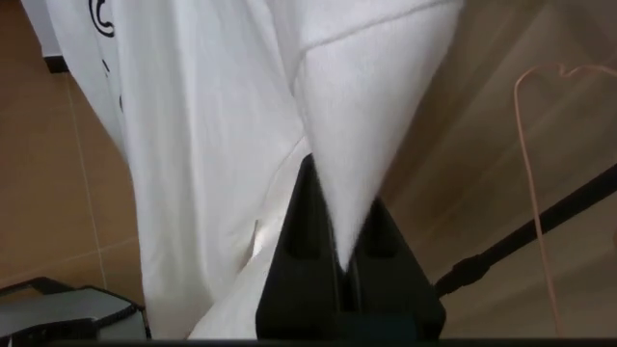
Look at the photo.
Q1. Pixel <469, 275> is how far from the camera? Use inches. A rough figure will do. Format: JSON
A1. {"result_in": 18}

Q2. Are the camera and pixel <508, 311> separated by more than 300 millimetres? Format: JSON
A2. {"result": true}

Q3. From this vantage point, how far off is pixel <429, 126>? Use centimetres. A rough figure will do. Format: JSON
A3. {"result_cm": 74}

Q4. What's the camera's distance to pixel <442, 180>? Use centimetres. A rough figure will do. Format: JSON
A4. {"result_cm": 72}

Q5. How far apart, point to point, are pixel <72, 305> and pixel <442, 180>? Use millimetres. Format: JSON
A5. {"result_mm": 938}

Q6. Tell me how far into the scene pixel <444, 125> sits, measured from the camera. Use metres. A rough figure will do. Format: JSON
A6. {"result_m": 0.66}

